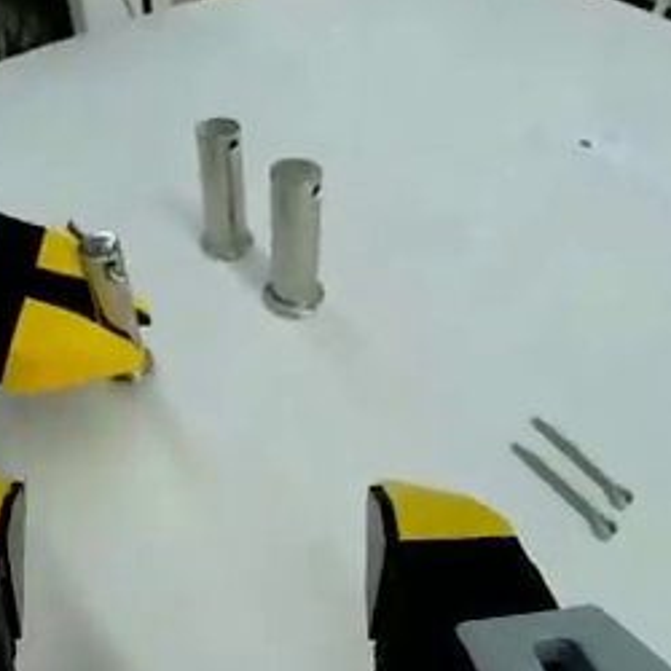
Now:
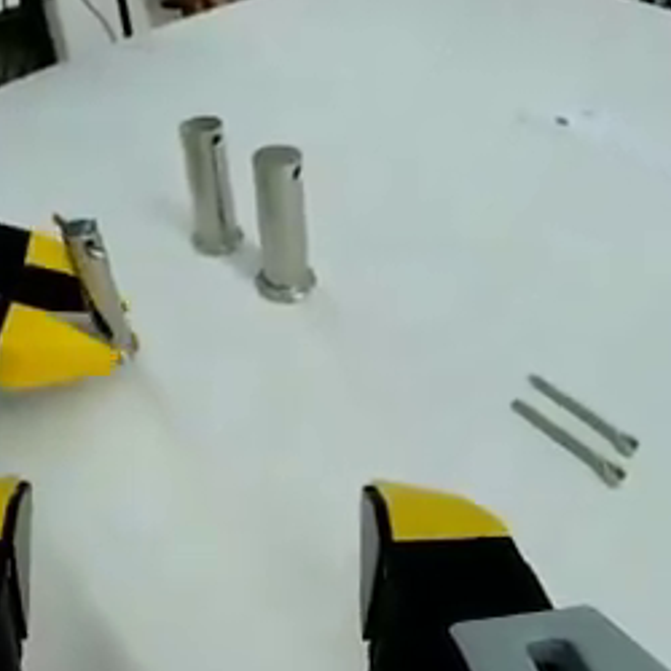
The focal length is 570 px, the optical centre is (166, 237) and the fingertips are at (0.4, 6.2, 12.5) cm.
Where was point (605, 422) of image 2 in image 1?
[601, 473]
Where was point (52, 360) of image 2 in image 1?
[70, 364]
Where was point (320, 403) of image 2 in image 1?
[323, 426]
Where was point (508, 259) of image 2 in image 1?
[519, 288]
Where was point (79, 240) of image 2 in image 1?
[98, 260]
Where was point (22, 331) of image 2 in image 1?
[37, 333]
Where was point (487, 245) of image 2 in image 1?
[499, 271]
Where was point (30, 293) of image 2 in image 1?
[44, 294]
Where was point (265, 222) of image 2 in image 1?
[279, 236]
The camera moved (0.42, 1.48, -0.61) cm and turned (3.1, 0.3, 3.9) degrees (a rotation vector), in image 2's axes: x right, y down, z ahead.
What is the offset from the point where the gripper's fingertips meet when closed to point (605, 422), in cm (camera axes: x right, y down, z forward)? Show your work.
Same point in image 1: (601, 473)
Lens distortion: too large to triangulate
Depth by eye ≈ 15.1 cm
Right of the camera ≈ 15.7 cm
Down from the camera ≈ 6.6 cm
Offset = (right, down, depth) - fingertips = (15.7, 6.6, 15.1) - (0.4, 6.2, 12.5) = (15.3, 0.4, 2.6) cm
Is that point where the fingertips would close? no
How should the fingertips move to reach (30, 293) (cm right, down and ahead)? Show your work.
Same point in image 1: (44, 294)
Lens distortion: small
With the camera's turn undone = (44, 294) rotated by (-3.1, -0.3, -3.9) degrees = (45, 334)
Shift in y = 334 - 293 = 41 px
Pixels from centre = 334 - 237 = 97 px
Depth = (focal length · move down - pixels from centre · move ahead) / shift = (570 · 1.48 - 97 · (-0.61)) / 41 = (843.6 - (-59.17)) / 41 = 902.77 / 41 = 22.0 cm
Right of the camera ≈ -5.4 cm
Down from the camera ≈ 2.2 cm
Offset = (right, down, depth) - fingertips = (-5.4, 2.2, 22.0) - (0.4, 6.2, 12.5) = (-5.8, -4.0, 9.5) cm
Is that point where the fingertips would close? no
